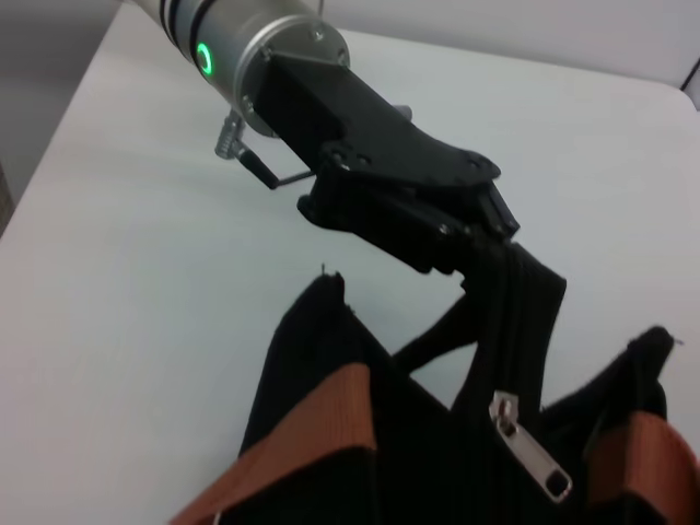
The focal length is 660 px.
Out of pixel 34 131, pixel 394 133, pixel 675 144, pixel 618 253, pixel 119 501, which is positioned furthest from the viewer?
pixel 34 131

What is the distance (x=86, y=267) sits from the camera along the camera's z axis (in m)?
0.436

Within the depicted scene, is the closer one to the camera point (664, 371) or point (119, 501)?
point (119, 501)

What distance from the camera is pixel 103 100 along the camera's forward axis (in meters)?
0.541

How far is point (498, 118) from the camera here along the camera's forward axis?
61.6 centimetres

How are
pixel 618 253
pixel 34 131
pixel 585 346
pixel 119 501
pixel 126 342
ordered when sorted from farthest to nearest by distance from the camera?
pixel 34 131, pixel 618 253, pixel 585 346, pixel 126 342, pixel 119 501

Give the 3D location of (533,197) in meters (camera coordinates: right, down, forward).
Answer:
(0.145, -0.055, 0.549)

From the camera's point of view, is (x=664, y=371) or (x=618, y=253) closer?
(x=664, y=371)

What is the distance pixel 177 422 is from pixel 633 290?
0.339m

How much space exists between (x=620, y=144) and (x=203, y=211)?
1.270ft

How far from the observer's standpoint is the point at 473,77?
65.4 cm

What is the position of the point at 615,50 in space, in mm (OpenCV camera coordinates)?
(276, -229, 716)

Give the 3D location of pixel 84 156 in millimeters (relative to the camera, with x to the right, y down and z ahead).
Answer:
(-203, -80, 498)

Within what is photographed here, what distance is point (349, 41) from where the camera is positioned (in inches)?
25.95

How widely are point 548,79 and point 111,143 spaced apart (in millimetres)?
425

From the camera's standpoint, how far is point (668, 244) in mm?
539

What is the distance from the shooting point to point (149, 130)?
52.8 cm

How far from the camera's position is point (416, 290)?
0.466 meters

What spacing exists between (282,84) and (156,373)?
214 mm

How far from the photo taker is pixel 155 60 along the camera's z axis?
0.586 m

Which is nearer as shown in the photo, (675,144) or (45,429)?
(45,429)

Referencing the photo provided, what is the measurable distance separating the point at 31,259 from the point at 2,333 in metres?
0.059

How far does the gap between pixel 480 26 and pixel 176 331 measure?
47.7 cm
